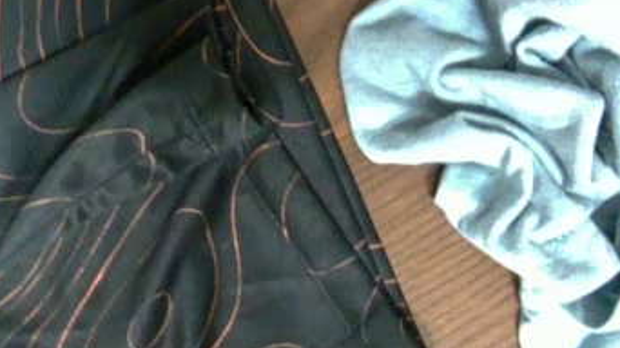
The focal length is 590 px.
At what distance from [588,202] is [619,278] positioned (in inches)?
1.15

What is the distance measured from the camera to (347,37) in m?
0.235

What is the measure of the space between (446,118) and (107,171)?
12.7 centimetres

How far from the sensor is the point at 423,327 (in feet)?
0.788

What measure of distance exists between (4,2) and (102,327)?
0.432ft

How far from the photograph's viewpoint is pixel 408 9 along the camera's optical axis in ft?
0.763

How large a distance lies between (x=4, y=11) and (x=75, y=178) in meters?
0.070

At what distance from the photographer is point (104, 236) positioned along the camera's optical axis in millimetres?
220

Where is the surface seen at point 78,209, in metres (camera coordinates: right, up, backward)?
(-0.090, -0.013, -0.218)

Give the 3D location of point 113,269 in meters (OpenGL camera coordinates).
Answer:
(-0.077, -0.037, -0.220)

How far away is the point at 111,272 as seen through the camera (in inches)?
8.65

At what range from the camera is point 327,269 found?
0.234 meters

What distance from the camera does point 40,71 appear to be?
21.7 cm

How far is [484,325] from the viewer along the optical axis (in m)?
0.244

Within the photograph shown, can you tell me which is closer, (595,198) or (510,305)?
(595,198)

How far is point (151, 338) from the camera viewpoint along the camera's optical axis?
22.2cm

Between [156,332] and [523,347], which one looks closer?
[156,332]

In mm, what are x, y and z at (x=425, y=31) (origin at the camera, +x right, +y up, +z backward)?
(40, 51, -231)

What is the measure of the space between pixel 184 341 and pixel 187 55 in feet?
0.367

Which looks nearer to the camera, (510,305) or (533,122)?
(533,122)

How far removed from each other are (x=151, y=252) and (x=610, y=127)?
0.164m
